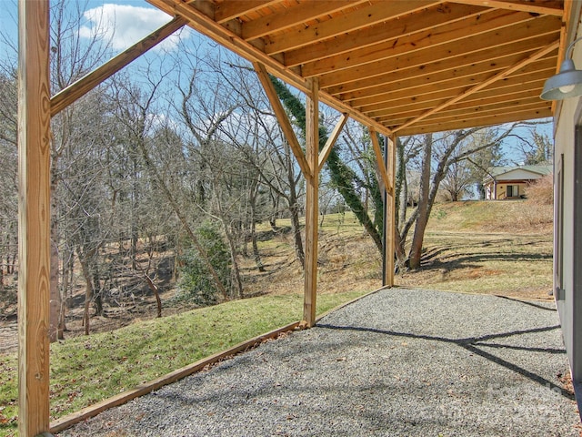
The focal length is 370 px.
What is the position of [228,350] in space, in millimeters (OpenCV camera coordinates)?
(-566, 1203, 3391)

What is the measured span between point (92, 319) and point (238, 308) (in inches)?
210

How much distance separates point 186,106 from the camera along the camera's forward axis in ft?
38.4

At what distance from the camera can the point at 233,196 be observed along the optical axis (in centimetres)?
1198

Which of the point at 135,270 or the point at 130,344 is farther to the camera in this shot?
the point at 135,270

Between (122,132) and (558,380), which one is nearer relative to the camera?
(558,380)

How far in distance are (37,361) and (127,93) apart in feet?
32.2

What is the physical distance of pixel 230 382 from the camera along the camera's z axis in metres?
2.77

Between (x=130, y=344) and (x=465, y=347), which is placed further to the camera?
(x=130, y=344)

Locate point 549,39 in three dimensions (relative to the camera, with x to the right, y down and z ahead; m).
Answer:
(2.38, -1.64, 3.43)

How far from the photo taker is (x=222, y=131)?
1155cm

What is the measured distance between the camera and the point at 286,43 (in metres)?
3.36

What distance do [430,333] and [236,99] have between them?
9.79 m

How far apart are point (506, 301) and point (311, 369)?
372cm

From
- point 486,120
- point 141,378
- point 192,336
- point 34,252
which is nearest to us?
point 34,252

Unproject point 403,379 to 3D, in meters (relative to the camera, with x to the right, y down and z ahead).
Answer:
(0.84, 1.21, 2.80)

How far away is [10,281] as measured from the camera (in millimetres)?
7324

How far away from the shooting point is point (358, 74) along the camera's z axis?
406cm

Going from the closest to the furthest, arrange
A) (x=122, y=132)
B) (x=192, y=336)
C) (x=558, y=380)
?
(x=558, y=380), (x=192, y=336), (x=122, y=132)

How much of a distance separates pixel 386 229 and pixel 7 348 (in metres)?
6.96

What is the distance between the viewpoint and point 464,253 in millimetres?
10773

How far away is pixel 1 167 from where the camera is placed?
6418 millimetres

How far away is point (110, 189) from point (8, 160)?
8.42 ft
